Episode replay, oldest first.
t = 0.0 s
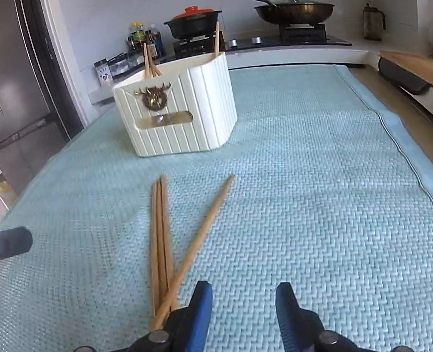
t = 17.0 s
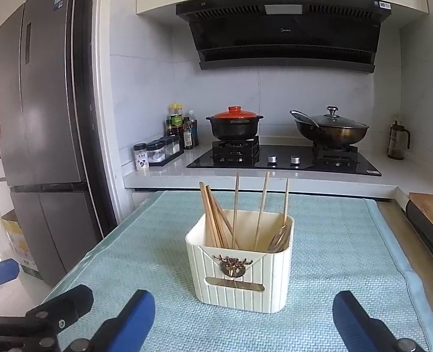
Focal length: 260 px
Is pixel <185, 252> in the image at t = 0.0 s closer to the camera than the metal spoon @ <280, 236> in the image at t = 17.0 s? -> Yes
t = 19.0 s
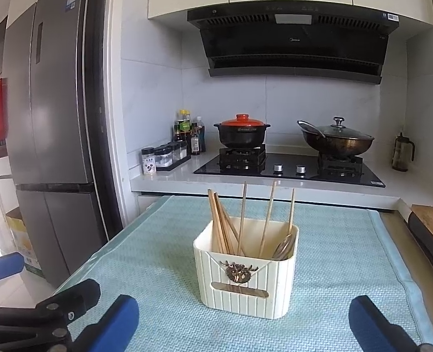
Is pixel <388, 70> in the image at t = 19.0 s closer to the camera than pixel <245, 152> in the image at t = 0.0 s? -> No
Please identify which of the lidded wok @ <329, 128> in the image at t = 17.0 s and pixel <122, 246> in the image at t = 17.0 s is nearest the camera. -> Pixel <122, 246> in the image at t = 17.0 s
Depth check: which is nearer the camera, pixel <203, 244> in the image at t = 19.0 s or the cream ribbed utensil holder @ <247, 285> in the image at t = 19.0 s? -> The cream ribbed utensil holder @ <247, 285> in the image at t = 19.0 s
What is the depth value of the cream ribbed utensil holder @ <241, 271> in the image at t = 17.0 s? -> Around 35.1 centimetres
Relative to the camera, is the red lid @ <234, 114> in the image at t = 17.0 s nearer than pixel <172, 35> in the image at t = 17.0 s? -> Yes
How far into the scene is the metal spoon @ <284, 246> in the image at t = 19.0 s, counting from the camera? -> Around 40.6 centimetres
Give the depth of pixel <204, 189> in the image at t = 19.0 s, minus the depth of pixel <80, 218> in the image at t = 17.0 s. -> -15.6 centimetres
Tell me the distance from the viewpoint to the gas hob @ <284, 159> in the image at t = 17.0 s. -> Around 102.3 centimetres
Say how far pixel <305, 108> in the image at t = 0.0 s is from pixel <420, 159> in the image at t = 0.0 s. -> Around 22.8 centimetres
